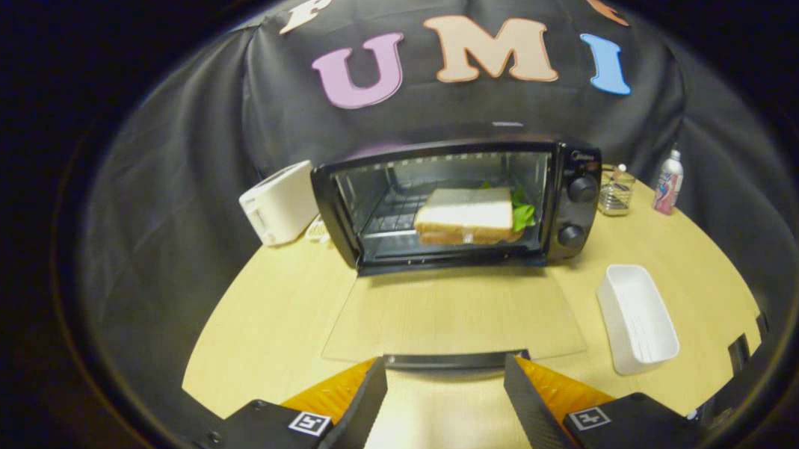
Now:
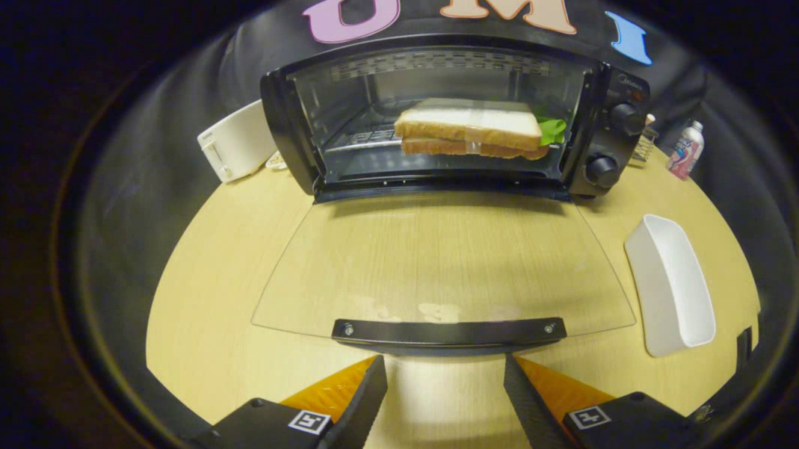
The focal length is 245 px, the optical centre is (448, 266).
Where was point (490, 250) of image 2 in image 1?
[487, 309]
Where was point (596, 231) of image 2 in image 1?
[572, 286]
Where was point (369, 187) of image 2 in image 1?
[398, 265]
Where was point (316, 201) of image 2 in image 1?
[359, 275]
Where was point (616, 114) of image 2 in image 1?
[573, 189]
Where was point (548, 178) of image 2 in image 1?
[530, 249]
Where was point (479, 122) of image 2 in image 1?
[471, 218]
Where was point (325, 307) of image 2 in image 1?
[370, 351]
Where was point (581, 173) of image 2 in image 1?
[555, 242]
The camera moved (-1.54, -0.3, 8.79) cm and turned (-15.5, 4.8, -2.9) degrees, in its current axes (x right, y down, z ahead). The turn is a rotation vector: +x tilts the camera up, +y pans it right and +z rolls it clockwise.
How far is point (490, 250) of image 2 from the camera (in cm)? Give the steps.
In image 1: (487, 309)
Lens distortion: small
Corrected for the turn = (487, 309) rotated by (15.5, -4.8, 2.9) degrees = (465, 243)
Disparity in x = 465 - 490 = -25 px
Pixels from centre = 465 - 448 = 17 px
Depth = (focal length · move right - pixels from centre · move ahead) / disparity = (245 · (-1.54) - 17 · 8.79) / (-25) = (-377.3 - 149.43) / (-25) = -526.73 / (-25) = 21.1 cm
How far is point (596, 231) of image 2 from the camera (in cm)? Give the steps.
In image 1: (572, 286)
Lens distortion: too large to triangulate
Depth ≈ 23.0 cm
